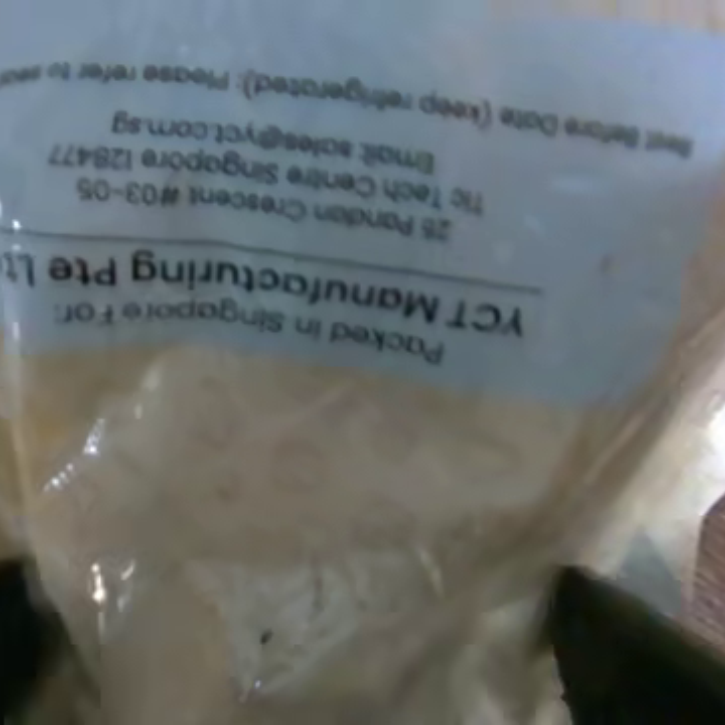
Input: I'm teleoperating. How do I nudge the gripper in its own frame to get to the labelled food packet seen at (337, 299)? [centimetres]
Output: 0.6 centimeters right, 4.4 centimeters up and 0.5 centimeters forward to reach the labelled food packet.
